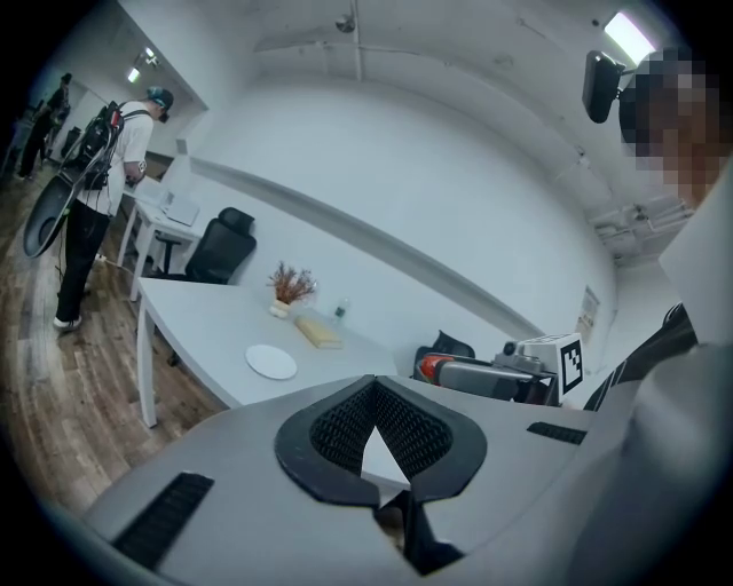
The point at 233,182 is at a depth of 1.30m.
The depth of the point at 289,220 exceeds that of the point at 404,204 by 0.17m.
The distance between the camera and the point at 392,317 comes out to 1.25m.
